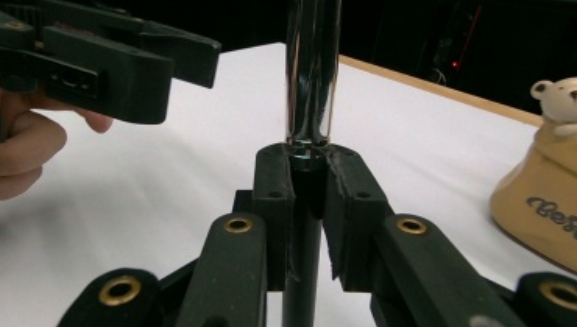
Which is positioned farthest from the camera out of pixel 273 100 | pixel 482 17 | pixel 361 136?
pixel 482 17

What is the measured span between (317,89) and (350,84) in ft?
1.270

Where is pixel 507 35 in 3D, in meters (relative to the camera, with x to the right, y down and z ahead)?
(0.977, -0.576, 1.537)

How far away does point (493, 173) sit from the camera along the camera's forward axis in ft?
0.942

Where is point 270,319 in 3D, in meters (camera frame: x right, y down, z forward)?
(-0.009, 0.077, 0.166)

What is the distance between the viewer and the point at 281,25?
1.466 meters

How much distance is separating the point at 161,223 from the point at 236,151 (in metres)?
0.099

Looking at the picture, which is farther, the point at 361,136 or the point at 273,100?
the point at 273,100

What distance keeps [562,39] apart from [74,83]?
1.728 meters

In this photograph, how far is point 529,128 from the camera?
0.367 metres

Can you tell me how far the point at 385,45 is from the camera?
55.37 inches

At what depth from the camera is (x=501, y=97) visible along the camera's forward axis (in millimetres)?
1581

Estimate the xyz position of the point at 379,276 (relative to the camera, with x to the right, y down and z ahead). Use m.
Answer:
(0.019, 0.024, 0.072)

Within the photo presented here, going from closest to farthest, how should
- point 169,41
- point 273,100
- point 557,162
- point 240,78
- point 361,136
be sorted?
point 169,41 < point 557,162 < point 361,136 < point 273,100 < point 240,78

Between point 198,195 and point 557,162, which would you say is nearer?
point 557,162

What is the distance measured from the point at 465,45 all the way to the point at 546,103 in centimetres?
192.1

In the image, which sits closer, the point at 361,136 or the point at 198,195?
the point at 198,195

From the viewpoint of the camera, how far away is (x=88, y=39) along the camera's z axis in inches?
4.10

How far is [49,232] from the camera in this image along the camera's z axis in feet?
0.664

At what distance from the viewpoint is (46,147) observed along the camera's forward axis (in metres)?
0.173

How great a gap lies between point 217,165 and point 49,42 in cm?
17.6

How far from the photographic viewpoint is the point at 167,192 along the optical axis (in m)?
0.243

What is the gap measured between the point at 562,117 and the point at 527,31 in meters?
1.612
